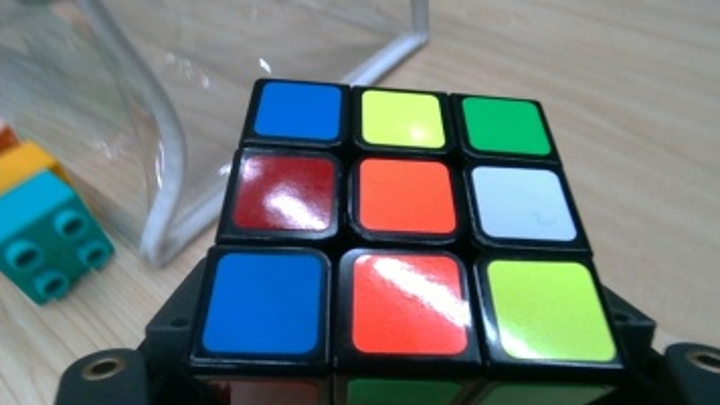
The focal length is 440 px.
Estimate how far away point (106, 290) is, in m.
0.157
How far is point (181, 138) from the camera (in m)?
0.143
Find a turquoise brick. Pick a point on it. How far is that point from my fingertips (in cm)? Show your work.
Where the fingertips would meet: at (376, 268), depth ≈ 11.2 cm
Turquoise brick: at (37, 233), depth ≈ 13.9 cm
Ahead = object depth − fingertip depth = 13.9 − 11.2 = 2.7 cm
Right of the fingertips ≈ -10.6 cm
Down from the fingertips ≈ -0.9 cm
Straight-line distance = √(ahead² + right² + down²) = √(2.7² + (-10.6)² + (-0.9)²) = 11.0 cm
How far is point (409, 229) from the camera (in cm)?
7.0
